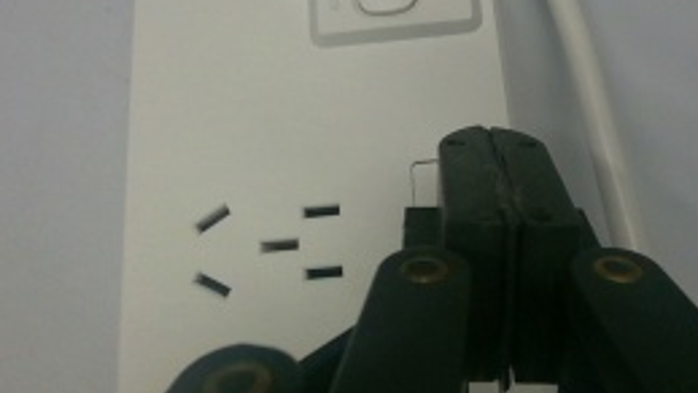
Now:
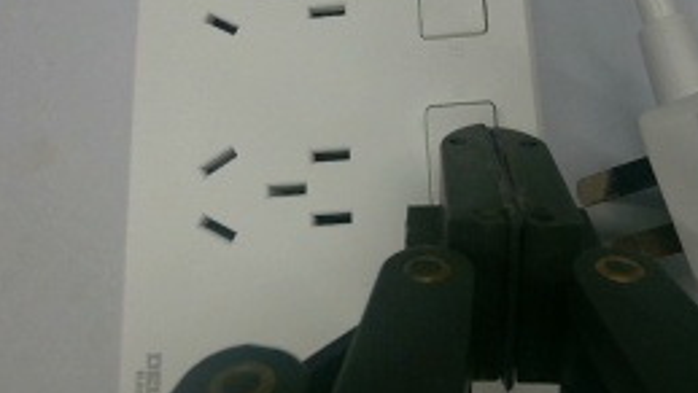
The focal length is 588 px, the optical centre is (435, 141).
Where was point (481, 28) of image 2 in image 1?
out of view
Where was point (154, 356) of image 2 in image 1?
out of view
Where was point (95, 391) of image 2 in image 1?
out of view
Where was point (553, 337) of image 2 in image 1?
on the gripper
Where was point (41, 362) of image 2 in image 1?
out of view
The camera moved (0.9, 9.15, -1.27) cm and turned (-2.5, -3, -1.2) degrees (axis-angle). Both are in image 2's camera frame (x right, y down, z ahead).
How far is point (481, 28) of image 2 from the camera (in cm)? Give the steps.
Match in image 1: out of view, so can't triangulate
Depth by eye ≈ 12.1 cm
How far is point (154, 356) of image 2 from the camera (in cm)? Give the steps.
Match in image 1: out of view, so can't triangulate
Depth by eye ≈ 11.4 cm
